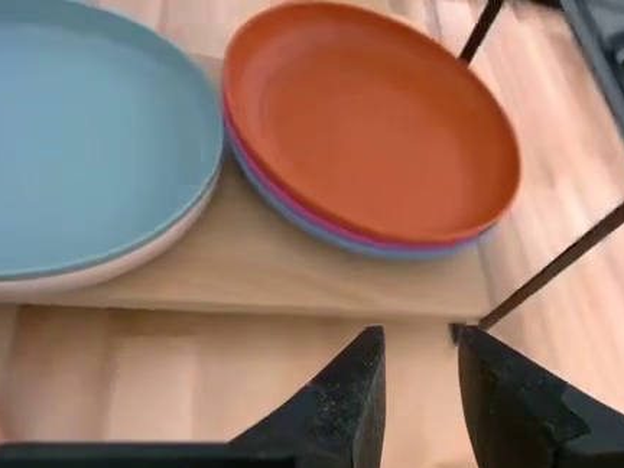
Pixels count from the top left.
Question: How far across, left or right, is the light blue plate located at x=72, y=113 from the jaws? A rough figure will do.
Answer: 194 millimetres left.

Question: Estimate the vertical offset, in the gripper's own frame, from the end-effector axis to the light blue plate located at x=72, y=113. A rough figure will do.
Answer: 42 millimetres up.

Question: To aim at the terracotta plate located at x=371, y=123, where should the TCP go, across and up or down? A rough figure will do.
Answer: 19 millimetres left / 32 millimetres up.

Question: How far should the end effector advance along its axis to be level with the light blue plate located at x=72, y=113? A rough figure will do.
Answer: Roughly 191 millimetres.

